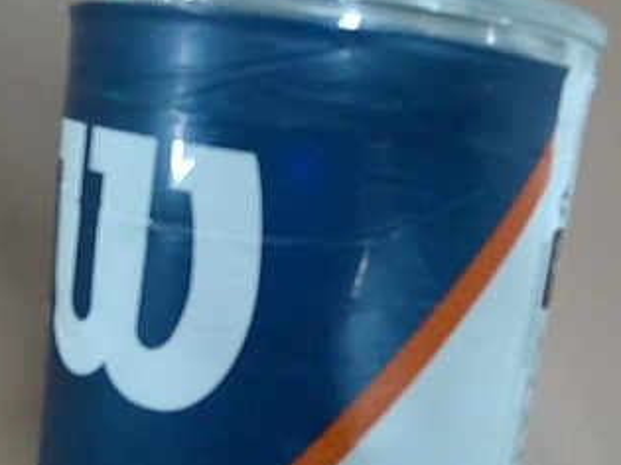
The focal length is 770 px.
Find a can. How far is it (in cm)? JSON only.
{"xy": [308, 347], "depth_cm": 8.7}
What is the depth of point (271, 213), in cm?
8.5
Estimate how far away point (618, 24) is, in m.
0.28
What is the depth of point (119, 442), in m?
0.09
